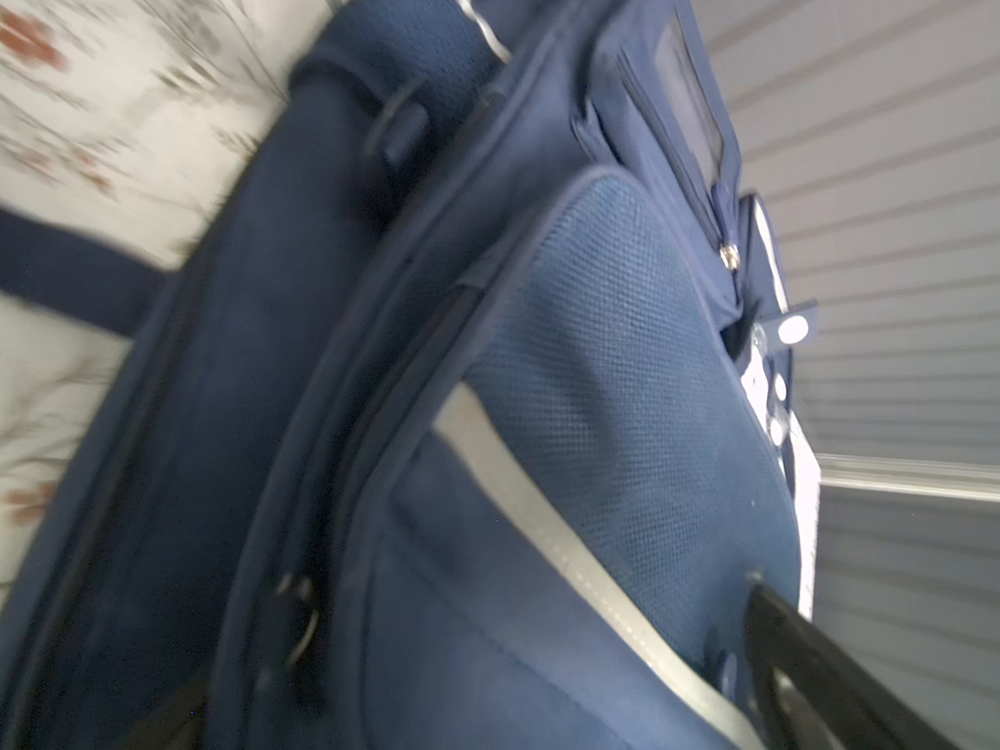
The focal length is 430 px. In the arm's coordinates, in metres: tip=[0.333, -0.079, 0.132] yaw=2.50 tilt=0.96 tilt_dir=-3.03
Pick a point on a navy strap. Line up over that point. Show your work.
Navy strap: at (47, 265)
Where the gripper would land: (309, 527)
Offset right in the picture ≈ -0.080 m
Offset up in the picture ≈ 0.084 m
Picture right, in the arm's axes = (cos(yaw), sin(yaw)) = (cos(2.50), sin(2.50)) = (-0.801, 0.598)
Picture up, in the arm's axes = (-sin(yaw), cos(yaw)) = (-0.598, -0.801)
Move = offset right · picture right + offset up · picture up = -0.080 · (-0.801, 0.598) + 0.084 · (-0.598, -0.801) = (0.014, -0.115) m
Target = tip + move = (0.333, -0.079) + (0.014, -0.115) = (0.347, -0.194) m
Distance to move = √(0.014² + (-0.115)²) = 0.116 m
Lined up already (within 0.02 m)? 0.116 ≥ 0.02, so no
